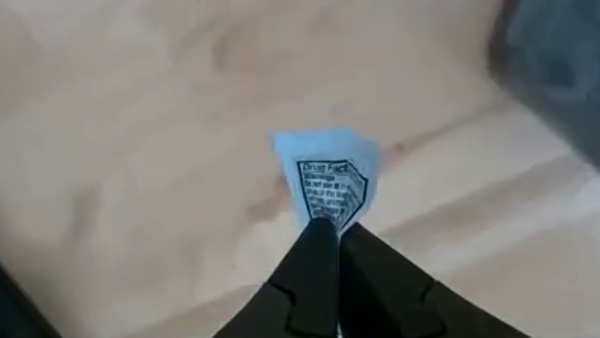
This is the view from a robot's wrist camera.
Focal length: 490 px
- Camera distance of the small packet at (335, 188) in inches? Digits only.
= 4.2
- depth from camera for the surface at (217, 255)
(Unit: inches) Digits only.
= 10.2
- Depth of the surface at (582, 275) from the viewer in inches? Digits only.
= 11.9
